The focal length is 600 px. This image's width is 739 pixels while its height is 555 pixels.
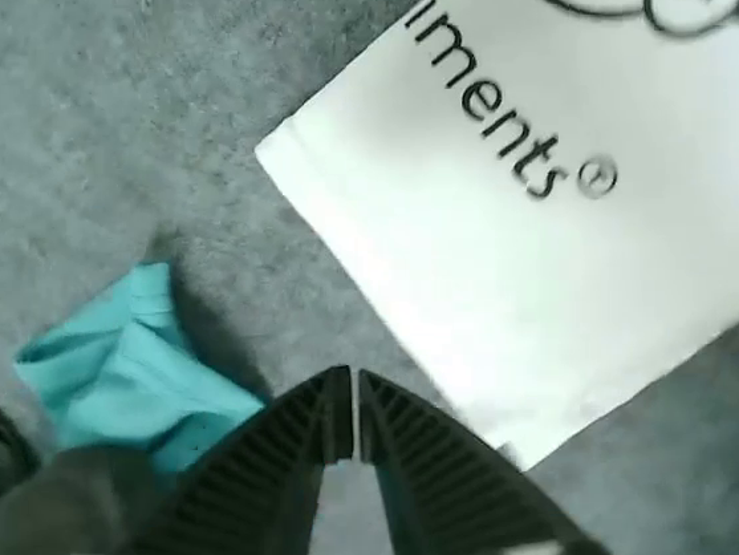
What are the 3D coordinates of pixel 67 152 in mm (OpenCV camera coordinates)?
(-117, -48, 237)

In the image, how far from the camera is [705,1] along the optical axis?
18.6 cm

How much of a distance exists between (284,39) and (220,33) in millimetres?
24

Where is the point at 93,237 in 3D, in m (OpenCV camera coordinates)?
(-0.109, -0.016, 0.240)

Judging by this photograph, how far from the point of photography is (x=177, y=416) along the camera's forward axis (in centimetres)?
21.8

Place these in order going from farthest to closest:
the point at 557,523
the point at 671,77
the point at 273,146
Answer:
the point at 273,146
the point at 671,77
the point at 557,523

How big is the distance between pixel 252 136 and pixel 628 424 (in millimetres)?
172

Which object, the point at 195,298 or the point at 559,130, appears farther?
the point at 195,298

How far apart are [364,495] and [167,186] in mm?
143

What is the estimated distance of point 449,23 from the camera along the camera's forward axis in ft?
0.662

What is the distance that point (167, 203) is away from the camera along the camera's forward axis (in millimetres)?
232

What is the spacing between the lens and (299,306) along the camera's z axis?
0.230m

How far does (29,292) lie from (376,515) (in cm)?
16.8

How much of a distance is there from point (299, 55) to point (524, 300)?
0.119 m

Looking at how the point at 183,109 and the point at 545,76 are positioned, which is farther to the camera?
the point at 183,109

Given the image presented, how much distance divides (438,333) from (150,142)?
0.130m

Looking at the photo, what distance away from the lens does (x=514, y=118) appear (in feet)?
0.666

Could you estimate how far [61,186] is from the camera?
23.9 centimetres

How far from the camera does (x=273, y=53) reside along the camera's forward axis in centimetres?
21.6

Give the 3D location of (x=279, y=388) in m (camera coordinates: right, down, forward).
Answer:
(-0.036, 0.044, 0.237)

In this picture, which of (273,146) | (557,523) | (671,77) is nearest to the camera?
(557,523)

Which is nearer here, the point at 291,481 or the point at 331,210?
the point at 291,481

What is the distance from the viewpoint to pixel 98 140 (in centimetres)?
23.3
